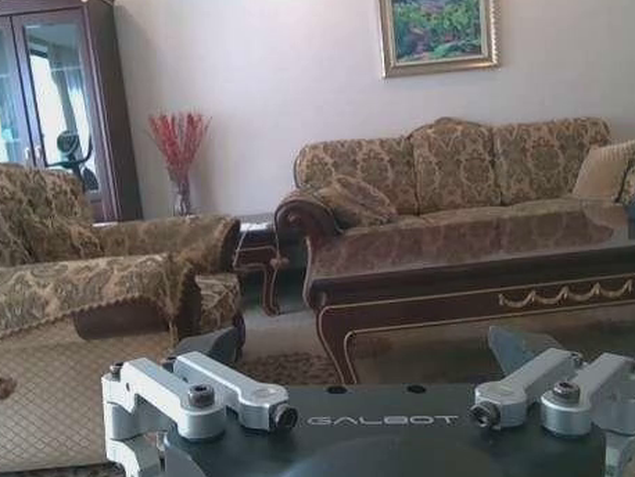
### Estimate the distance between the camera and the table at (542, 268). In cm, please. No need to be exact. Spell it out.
One hundred seventy-seven centimetres

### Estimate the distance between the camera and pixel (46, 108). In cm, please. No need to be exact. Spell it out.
Three hundred forty-one centimetres

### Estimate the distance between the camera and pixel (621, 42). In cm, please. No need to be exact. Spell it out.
Three hundred fifty-nine centimetres

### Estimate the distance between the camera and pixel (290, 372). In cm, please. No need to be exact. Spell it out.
Two hundred thirty-four centimetres

